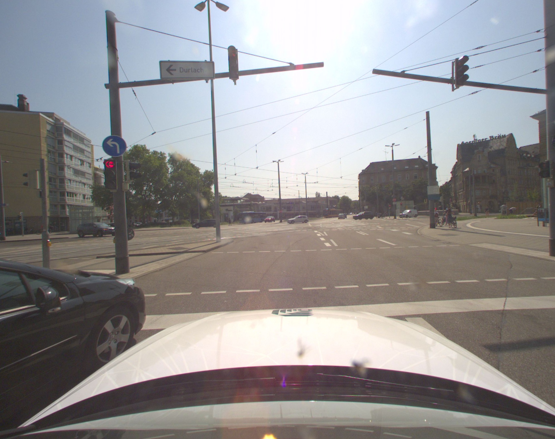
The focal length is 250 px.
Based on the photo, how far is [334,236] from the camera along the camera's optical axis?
1748cm

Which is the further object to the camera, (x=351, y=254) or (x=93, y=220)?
(x=93, y=220)

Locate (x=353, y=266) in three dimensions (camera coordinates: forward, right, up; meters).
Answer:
(7.28, 2.25, -1.37)

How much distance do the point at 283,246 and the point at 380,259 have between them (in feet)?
18.6

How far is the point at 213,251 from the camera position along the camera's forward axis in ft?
38.0

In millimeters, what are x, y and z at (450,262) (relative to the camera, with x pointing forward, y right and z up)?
(7502, 5399, -1317)

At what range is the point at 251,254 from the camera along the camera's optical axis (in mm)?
10383

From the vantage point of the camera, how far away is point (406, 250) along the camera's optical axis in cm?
1020

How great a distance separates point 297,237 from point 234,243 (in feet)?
15.3

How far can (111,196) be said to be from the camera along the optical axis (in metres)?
58.2

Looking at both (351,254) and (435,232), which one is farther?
(435,232)

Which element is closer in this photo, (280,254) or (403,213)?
(280,254)

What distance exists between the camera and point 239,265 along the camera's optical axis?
7.85 meters

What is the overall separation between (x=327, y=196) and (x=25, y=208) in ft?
194

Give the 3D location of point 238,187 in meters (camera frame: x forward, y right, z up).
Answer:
(31.23, -4.82, 4.00)

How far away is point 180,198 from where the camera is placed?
64.9 m

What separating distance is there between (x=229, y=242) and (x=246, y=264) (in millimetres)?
6583

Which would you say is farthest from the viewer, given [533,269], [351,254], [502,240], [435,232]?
[435,232]

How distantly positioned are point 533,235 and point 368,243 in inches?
339

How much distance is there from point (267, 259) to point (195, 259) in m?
2.73

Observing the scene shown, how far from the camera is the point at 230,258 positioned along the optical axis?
30.7 ft

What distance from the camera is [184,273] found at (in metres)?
7.09

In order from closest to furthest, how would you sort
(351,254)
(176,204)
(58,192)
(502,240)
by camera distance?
(351,254) → (502,240) → (58,192) → (176,204)
